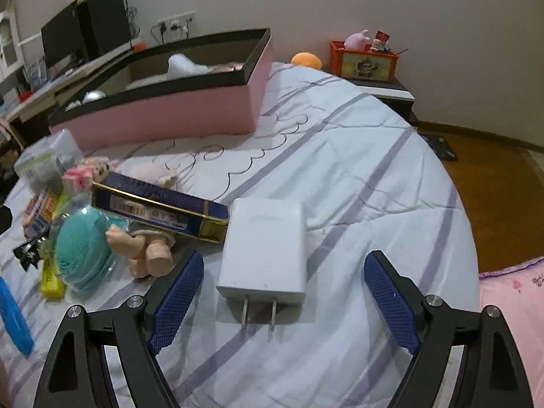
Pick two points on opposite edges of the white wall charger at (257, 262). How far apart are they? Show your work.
Actual span ≈ 3.8 cm
Edges: (220, 260), (306, 266)
Span in pixels = √((306 − 220)² + (266 − 260)²) = 86 px
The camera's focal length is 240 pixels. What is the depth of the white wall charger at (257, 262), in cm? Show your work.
Depth = focal length × actual span ÷ span in pixels = 240 × 3.8 ÷ 86 = 10.6 cm
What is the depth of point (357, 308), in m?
0.096
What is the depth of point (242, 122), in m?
0.189
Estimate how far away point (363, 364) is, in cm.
7.7
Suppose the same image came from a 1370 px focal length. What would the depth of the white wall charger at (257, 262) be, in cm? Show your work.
Depth = focal length × actual span ÷ span in pixels = 1370 × 3.8 ÷ 86 = 60.5 cm
